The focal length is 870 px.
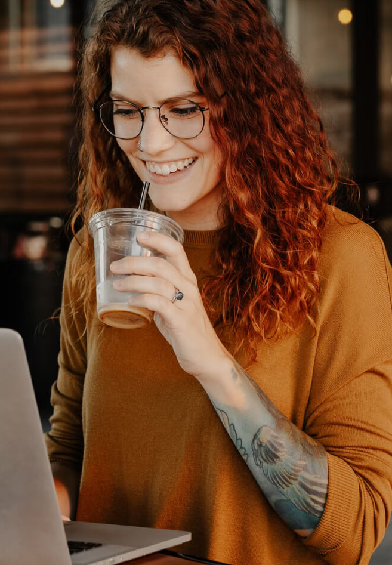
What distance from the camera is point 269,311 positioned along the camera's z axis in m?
1.39

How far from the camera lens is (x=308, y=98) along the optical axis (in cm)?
157

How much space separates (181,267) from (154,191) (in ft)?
0.88

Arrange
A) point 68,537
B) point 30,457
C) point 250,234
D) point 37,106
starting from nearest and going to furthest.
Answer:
point 30,457 → point 68,537 → point 250,234 → point 37,106

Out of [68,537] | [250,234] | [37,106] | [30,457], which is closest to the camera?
[30,457]

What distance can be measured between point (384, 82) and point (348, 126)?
0.43 meters

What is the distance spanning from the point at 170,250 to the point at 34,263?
4.96 metres

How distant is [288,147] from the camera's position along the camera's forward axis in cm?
146

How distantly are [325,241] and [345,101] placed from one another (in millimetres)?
5206

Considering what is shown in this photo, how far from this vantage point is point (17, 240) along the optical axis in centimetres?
605

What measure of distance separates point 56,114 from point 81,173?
4.48 m

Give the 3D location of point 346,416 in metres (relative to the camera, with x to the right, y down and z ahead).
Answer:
(0.22, 0.20, 1.29)

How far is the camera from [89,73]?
163 cm

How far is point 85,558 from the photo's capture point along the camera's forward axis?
1100mm

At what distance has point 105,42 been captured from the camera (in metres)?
1.48

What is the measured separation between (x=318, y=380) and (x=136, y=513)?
38cm

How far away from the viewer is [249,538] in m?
1.35

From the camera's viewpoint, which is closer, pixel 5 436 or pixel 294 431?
pixel 5 436

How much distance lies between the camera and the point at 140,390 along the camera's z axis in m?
1.46

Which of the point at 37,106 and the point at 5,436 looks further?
the point at 37,106

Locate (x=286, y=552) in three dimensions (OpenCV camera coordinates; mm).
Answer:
(140, 417, 1359)

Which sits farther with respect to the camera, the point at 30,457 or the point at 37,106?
the point at 37,106

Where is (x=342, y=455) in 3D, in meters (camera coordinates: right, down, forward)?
(0.21, 0.25, 1.28)
